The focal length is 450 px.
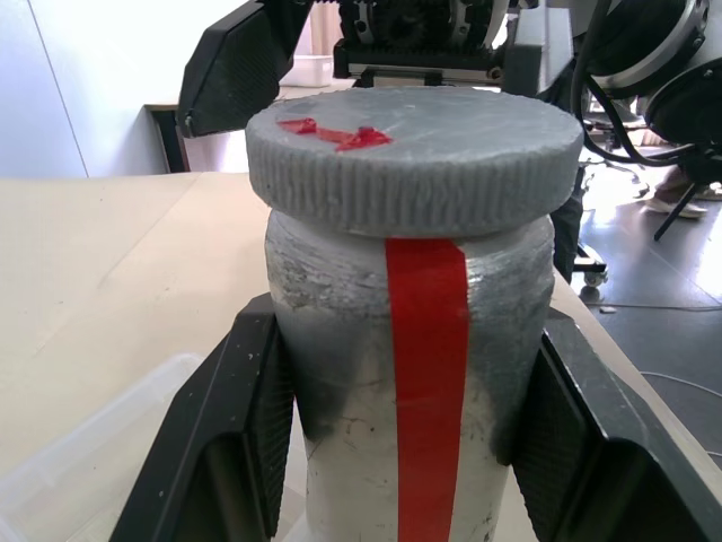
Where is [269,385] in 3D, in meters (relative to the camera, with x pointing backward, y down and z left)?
(-0.066, 0.017, 0.014)

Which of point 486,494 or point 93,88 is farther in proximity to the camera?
point 93,88

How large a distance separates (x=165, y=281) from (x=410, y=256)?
1.052 feet

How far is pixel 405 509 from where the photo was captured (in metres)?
0.07

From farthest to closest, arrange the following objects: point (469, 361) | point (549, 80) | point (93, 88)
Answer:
point (93, 88), point (549, 80), point (469, 361)

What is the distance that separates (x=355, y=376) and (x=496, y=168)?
33 mm

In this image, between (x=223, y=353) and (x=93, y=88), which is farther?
(x=93, y=88)

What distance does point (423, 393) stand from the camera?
0.204 ft

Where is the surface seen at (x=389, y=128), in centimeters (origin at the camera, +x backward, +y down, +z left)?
(-6.2, -2.0, -0.4)

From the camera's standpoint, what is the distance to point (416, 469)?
0.227 ft

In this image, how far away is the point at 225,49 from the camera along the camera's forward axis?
0.11 m

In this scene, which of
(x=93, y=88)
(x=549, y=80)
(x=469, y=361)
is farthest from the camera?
(x=93, y=88)

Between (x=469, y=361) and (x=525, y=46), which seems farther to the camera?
(x=525, y=46)

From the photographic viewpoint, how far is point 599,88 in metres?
0.27

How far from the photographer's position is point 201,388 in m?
0.06

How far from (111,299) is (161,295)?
0.119 feet

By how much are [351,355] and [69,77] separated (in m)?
0.96

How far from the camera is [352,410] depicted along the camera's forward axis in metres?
0.07

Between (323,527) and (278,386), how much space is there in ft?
0.12

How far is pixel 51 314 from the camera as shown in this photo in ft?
0.99

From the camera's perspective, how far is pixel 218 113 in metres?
0.11

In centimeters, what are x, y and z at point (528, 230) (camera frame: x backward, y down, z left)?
(-6.0, -0.6, -2.3)

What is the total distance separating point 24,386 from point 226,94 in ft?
0.73
